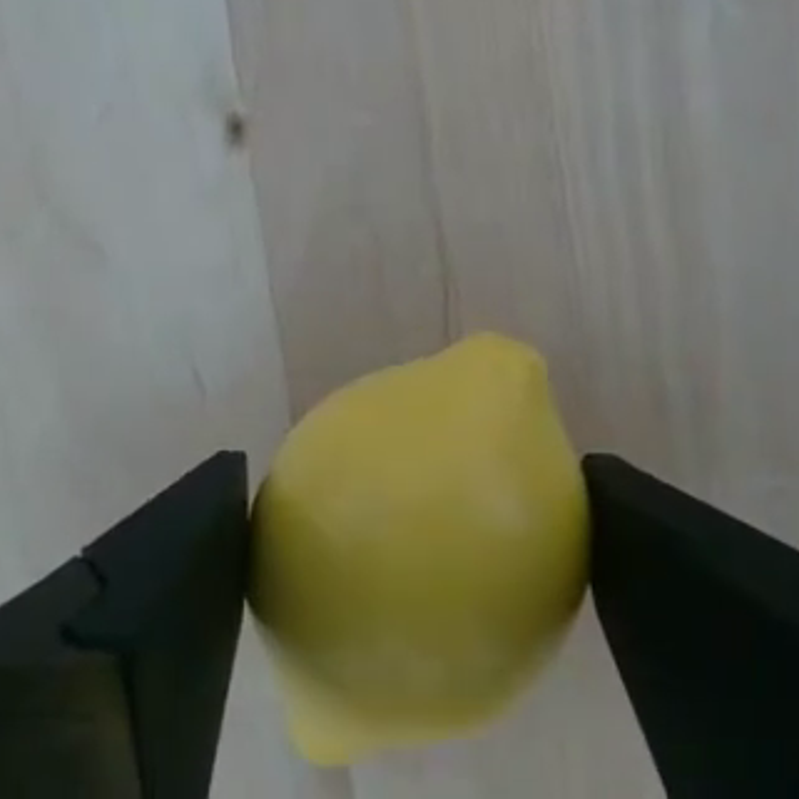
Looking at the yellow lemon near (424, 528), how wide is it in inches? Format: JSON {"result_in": 1.6}
